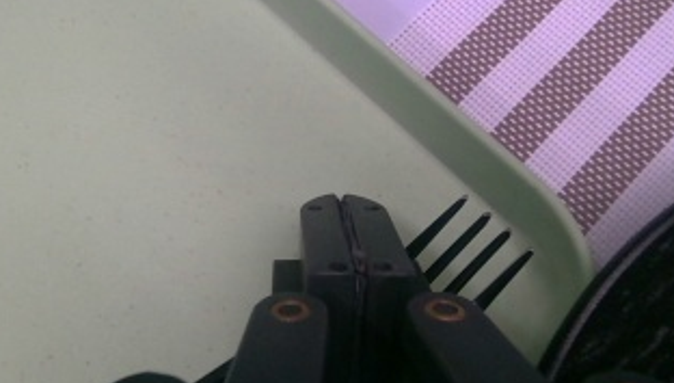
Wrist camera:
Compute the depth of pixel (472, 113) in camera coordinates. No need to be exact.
about 13 centimetres

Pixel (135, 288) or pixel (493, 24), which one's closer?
pixel (135, 288)

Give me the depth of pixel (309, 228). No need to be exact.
about 9 centimetres

